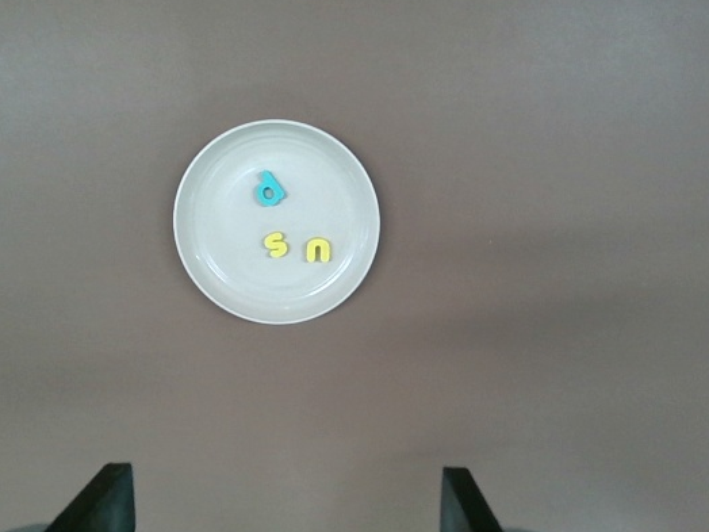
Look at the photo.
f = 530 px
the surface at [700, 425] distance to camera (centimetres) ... 61.5
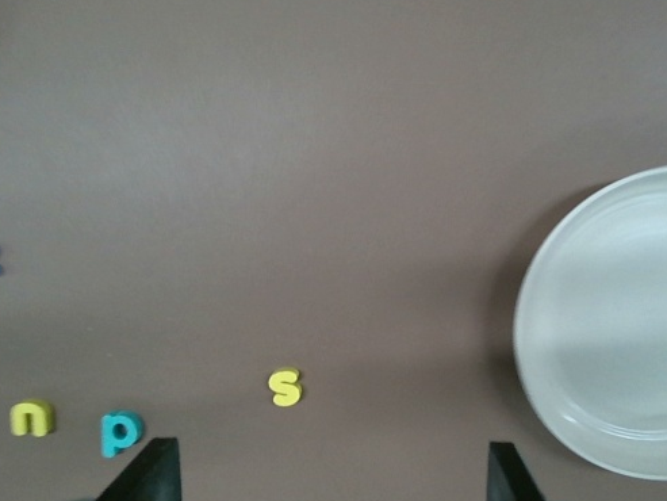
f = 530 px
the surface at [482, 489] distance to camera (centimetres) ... 35.1
